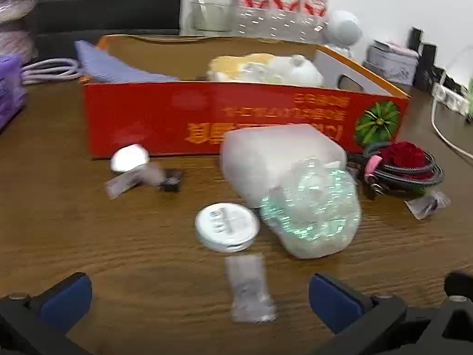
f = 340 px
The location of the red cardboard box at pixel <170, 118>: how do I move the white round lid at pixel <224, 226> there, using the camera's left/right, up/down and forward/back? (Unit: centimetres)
4.1 cm left; 8.4 cm up; 5.9 cm forward
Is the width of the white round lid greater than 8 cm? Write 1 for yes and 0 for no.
0
